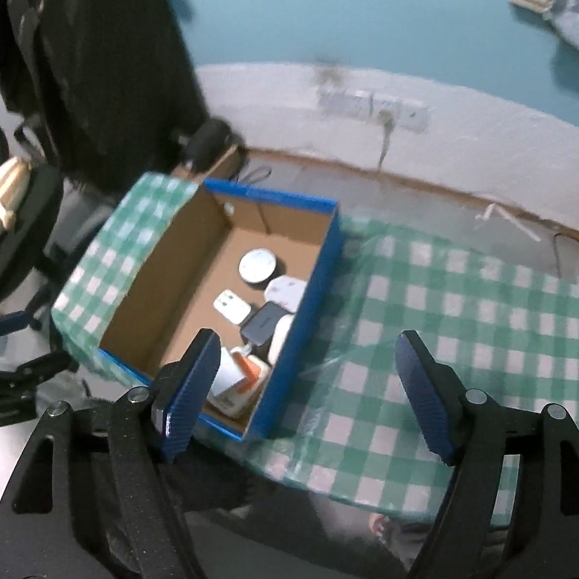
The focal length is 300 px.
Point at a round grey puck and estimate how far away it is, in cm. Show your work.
Position in the image: (258, 265)
Edge pixels: (243, 281), (273, 253)
Apparent size = sqrt((273 - 243)^2 + (281 - 253)^2) = 41 px
Physical size: about 6.3 cm
Depth = focal length * physical size / apparent size = 300 * 6.3 / 41 = 46.1 cm
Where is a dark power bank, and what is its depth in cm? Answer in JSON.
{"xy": [264, 323], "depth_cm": 39.2}
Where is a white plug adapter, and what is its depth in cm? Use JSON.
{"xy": [232, 306], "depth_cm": 39.5}
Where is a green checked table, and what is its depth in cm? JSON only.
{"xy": [493, 323], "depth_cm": 39.4}
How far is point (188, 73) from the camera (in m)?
0.94
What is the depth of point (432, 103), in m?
0.75
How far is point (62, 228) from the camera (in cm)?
121.9
